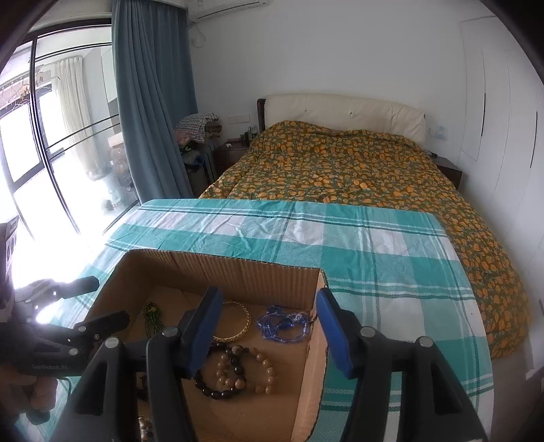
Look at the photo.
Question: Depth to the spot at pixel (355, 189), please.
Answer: 1.12 meters

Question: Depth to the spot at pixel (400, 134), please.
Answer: 1.54 meters

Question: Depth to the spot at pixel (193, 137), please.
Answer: 1.84 meters

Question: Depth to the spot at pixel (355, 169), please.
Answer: 1.33 meters

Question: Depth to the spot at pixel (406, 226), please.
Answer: 0.39 meters

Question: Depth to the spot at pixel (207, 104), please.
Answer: 2.01 meters

